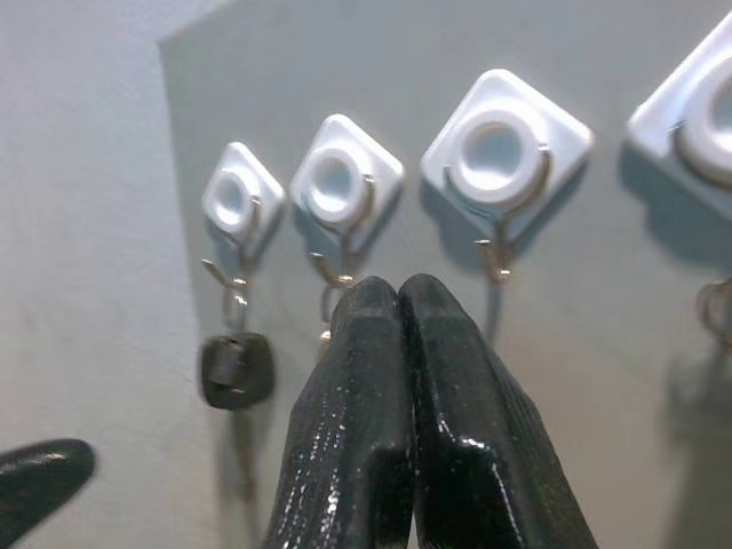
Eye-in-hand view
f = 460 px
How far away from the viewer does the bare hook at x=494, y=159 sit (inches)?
Roughly 5.5 in from the viewpoint.
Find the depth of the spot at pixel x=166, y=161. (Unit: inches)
The camera is 10.4 in from the spot at pixel x=166, y=161.
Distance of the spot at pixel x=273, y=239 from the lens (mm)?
Roughly 208 mm from the viewpoint.
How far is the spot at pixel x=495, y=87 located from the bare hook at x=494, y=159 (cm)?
Roughly 2.1 cm in a straight line.
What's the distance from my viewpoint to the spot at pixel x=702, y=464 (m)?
Around 0.123 m.
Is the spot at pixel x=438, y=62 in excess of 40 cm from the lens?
Nope
